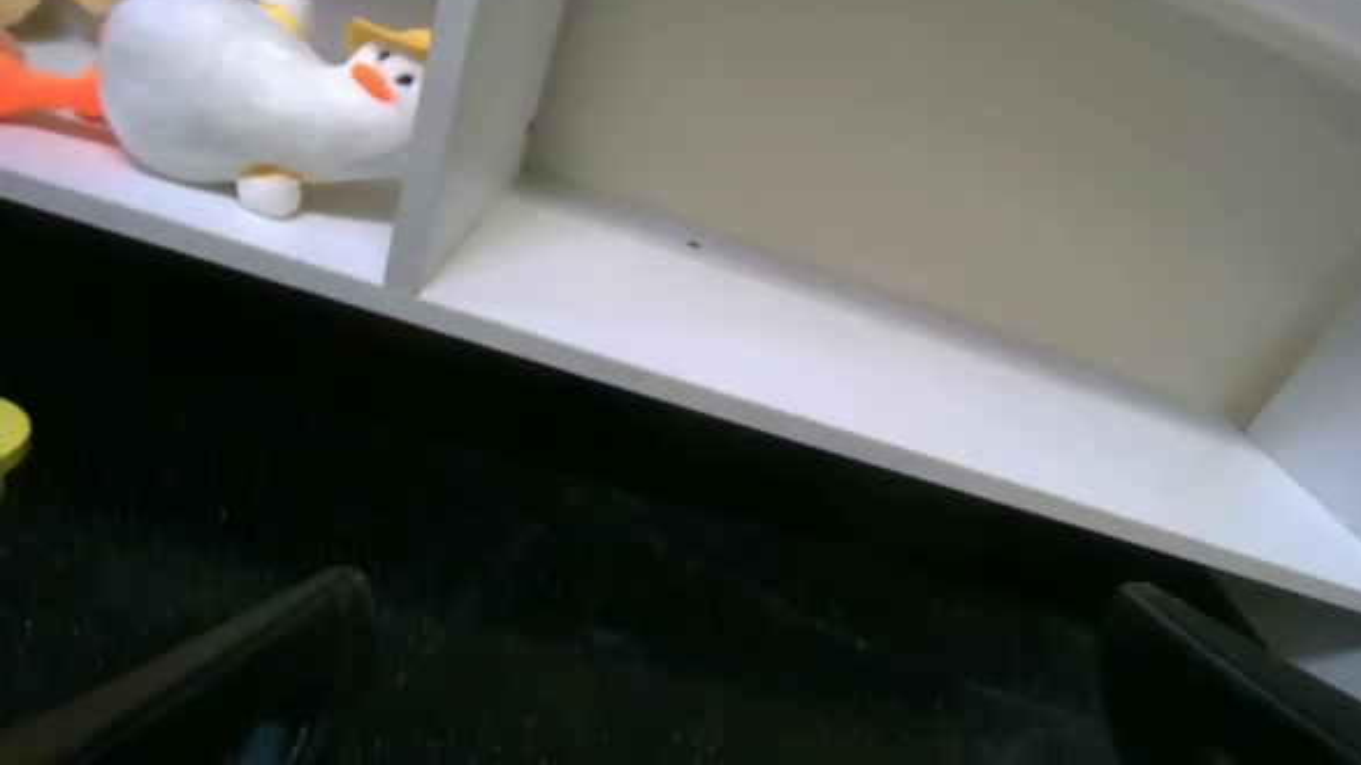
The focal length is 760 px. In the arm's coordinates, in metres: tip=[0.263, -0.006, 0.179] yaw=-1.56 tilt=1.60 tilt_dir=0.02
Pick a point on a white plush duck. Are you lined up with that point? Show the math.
White plush duck: at (235, 93)
Where the gripper would land if lowered straight down: below the image
Offset right in the image ≈ -0.198 m
Offset up in the image ≈ 0.227 m
Image right, in the arm's axes = (cos(yaw), sin(yaw)) = (cos(-1.56), sin(-1.56)) = (0.011, -1.000)
Image up, in the arm's axes = (-sin(yaw), cos(yaw)) = (1.000, 0.011)
Move = offset right × image right + offset up × image up = -0.198 × (0.011, -1.000) + 0.227 × (1.000, 0.011) = (0.225, 0.200) m
New position = tip + move = (0.263, -0.006) + (0.225, 0.200) = (0.488, 0.194) m
Length of the move = √(0.225² + 0.200²) = 0.301 m
Lined up (within 0.02 m)? 0.301 ≥ 0.02, so no
